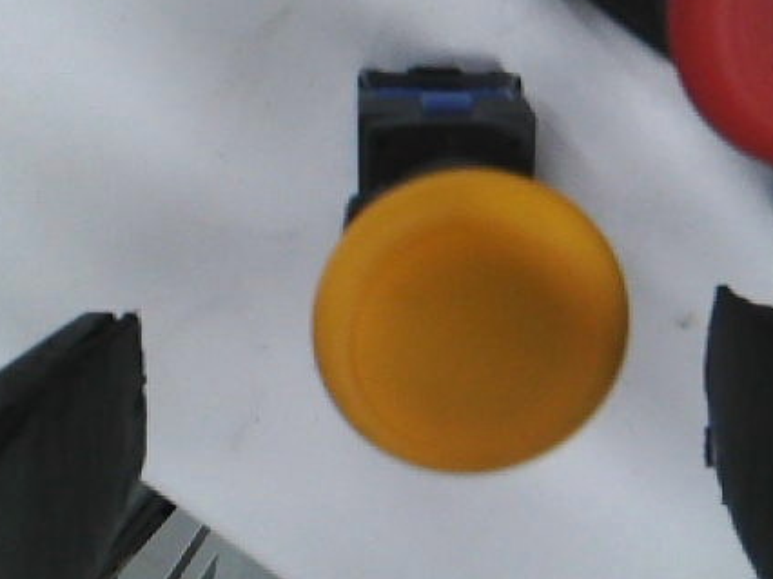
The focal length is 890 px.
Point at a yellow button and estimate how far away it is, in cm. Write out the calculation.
Pixel: (470, 313)
Endpoints: (313, 320), (628, 320)
Apparent span = 628 - 313 = 315 px
True span ~ 3.8 cm
Depth = focal length * true span / apparent span = 890 * 3.8 / 315 = 10.7 cm
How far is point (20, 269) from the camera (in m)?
0.181
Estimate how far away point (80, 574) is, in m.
0.090
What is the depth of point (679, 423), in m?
0.200
